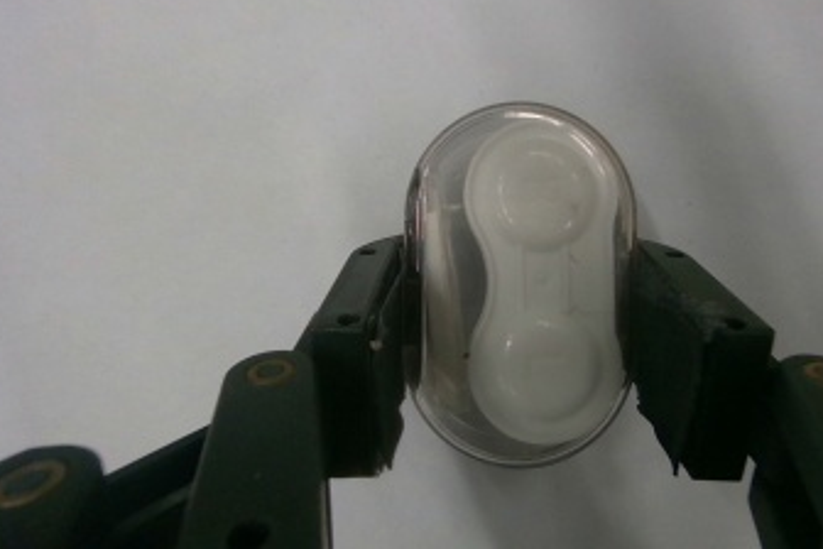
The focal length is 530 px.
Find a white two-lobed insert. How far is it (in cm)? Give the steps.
Pixel: (540, 189)
Opposite edges: (539, 118), (547, 442)
Apparent size = sqrt((547 - 539)^2 + (442 - 118)^2) = 324 px
Actual size ≈ 4.9 cm
Distance from the camera = focal length * actual size / apparent size = 530 * 4.9 / 324 = 8.0 cm
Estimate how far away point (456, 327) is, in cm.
8.1
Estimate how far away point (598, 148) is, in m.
0.09
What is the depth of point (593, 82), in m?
0.13
